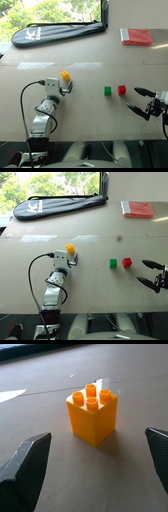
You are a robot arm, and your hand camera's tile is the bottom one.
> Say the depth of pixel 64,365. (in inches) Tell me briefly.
The depth of pixel 64,365 is 11.6 in.
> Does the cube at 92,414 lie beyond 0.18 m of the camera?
No.
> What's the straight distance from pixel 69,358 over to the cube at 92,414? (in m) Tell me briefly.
The actual distance between pixel 69,358 and the cube at 92,414 is close to 0.263 m.
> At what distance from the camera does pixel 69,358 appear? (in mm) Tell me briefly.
From where the picture was taken, pixel 69,358 is about 321 mm away.
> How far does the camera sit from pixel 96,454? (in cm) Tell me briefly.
Pixel 96,454 appears at a camera distance of 12.4 cm.
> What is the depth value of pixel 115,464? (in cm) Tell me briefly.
From the viewpoint of this photo, pixel 115,464 is 11.2 cm away.
